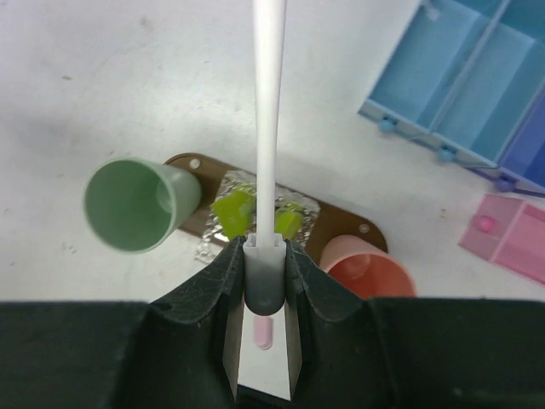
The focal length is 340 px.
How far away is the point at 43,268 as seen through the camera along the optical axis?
48.2 centimetres

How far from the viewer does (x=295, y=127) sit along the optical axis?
0.427 metres

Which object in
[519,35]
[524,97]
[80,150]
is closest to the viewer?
[524,97]

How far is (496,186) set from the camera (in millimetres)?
396

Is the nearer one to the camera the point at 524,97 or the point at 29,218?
the point at 524,97

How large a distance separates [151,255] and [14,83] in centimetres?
29.8

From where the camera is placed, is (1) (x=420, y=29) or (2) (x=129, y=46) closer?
(1) (x=420, y=29)

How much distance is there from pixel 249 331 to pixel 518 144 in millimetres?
421

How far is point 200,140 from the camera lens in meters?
0.439

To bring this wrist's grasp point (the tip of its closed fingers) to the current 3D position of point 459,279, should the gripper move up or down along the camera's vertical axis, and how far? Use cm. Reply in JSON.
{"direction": "down", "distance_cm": 8.0}

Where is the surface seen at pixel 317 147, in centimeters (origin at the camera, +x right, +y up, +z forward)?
(5.9, 7.1, 42.8)

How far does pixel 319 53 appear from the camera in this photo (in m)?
0.413

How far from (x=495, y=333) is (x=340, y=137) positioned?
0.409m

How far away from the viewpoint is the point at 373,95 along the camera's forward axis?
1.351 ft

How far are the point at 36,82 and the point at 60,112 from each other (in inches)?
2.01

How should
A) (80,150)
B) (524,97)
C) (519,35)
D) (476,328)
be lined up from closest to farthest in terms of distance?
(476,328), (524,97), (519,35), (80,150)

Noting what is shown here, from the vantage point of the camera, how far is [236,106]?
0.430m

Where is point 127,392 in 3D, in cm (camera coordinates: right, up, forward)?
(-1.2, -1.6, 2.9)

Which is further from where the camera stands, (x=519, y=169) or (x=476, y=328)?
(x=519, y=169)

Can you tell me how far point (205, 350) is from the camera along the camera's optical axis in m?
0.049

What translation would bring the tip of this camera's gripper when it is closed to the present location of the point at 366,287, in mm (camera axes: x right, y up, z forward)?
(115, -79, 241)

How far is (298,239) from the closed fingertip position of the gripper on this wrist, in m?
0.186

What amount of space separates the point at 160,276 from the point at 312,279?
0.418 metres

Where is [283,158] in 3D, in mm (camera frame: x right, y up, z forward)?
(16, 58, 433)

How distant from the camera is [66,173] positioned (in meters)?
0.460

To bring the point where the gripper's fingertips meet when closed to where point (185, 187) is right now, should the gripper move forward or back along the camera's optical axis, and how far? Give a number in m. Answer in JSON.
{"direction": "forward", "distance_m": 0.192}

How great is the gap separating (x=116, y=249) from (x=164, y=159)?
0.577ft
